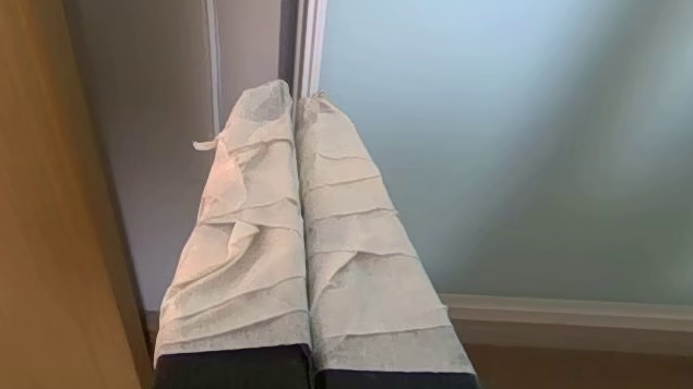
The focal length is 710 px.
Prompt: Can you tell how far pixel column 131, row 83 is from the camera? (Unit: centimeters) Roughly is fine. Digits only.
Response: 47

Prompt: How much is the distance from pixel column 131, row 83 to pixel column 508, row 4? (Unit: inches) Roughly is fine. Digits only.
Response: 10

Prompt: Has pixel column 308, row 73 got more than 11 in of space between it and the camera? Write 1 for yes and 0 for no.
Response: 1

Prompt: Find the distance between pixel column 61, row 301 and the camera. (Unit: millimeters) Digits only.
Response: 452

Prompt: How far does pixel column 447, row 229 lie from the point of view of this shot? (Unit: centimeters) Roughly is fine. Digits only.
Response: 72

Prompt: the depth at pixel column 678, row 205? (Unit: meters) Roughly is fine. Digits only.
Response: 0.72

